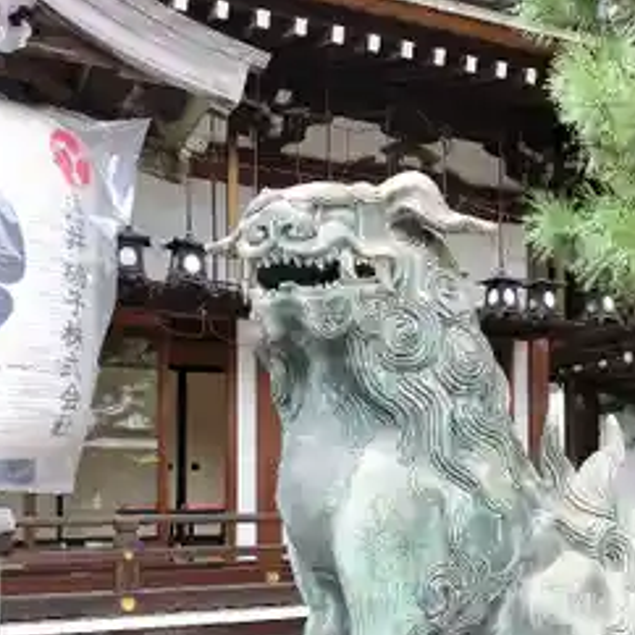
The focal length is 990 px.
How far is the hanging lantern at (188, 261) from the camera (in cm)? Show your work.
Edges: (187, 235), (187, 281)
True span: about 33.6 cm
Span in pixels = 281 - 235 = 46 px
Distance from the camera = focal length * true span / span in pixels = 990 * 33.6 / 46 = 723.1 cm
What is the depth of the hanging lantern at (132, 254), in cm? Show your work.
Edges: (135, 230), (126, 279)
True span: about 34.7 cm
Span in pixels = sqrt((135 - 126)^2 + (279 - 230)^2) = 50 px
Distance from the camera = focal length * true span / span in pixels = 990 * 34.7 / 50 = 687.1 cm
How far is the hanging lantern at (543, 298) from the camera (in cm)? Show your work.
Edges: (542, 279), (542, 321)
True span: about 36.3 cm
Span in pixels = 321 - 279 = 42 px
Distance from the camera = focal length * true span / span in pixels = 990 * 36.3 / 42 = 855.6 cm
